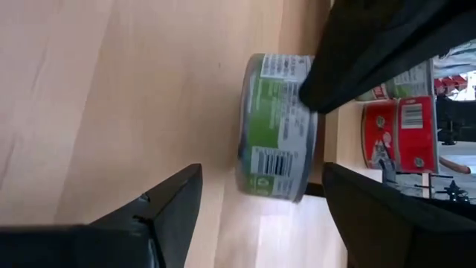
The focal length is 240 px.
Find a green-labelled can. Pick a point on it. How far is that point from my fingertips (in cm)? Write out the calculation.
Where the fingertips would meet: at (259, 174), depth ≈ 10.9 cm
Green-labelled can: at (277, 126), depth ≈ 11.4 cm
Forward = object depth - fingertip depth = 11.4 - 10.9 = 0.5 cm
Right of the fingertips ≈ 0.9 cm
Down from the fingertips ≈ -2.1 cm
Total distance = √(forward² + right² + down²) = √(0.5² + 0.9² + (-2.1)²) = 2.3 cm
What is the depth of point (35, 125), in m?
0.09
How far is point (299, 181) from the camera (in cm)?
11.9
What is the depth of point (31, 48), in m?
0.09
